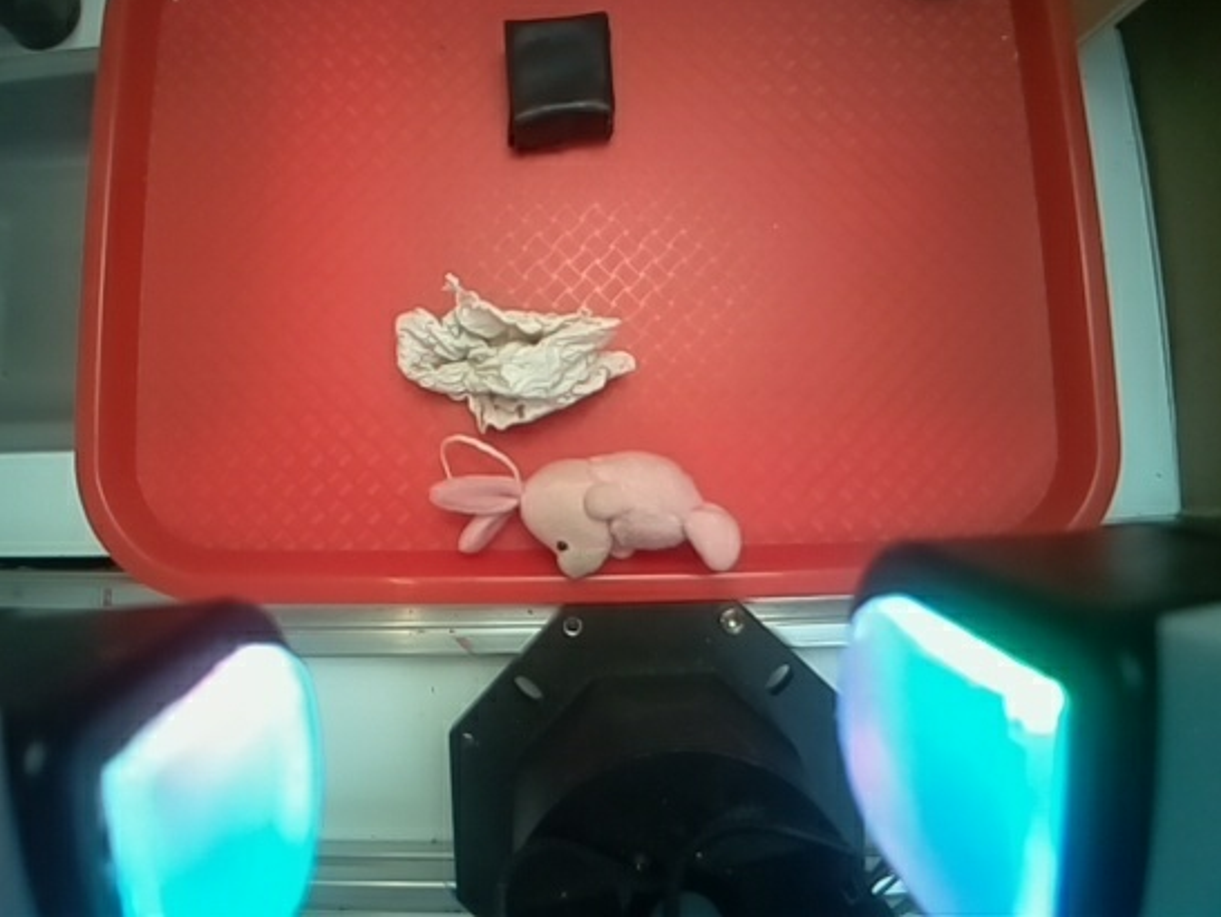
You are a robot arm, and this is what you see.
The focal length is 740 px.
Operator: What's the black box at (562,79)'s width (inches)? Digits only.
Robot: 1.6
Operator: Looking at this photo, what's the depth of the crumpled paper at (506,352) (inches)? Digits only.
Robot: 10.9
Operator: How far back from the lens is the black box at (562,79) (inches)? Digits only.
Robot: 11.3
